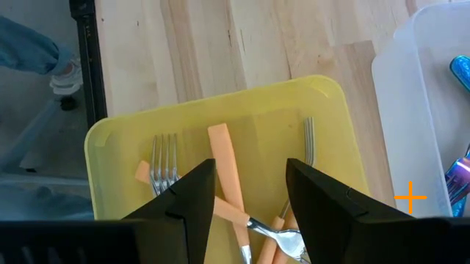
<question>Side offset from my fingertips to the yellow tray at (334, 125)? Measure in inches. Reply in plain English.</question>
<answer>About 2.8 inches right, I think.</answer>
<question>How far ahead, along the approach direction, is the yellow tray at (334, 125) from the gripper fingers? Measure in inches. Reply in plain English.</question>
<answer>About 3.5 inches, forward only.</answer>
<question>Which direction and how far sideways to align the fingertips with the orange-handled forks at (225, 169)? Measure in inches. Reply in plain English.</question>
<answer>That's 0.7 inches left.</answer>
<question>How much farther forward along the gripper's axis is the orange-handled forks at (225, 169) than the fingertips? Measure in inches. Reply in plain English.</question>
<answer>3.5 inches.</answer>
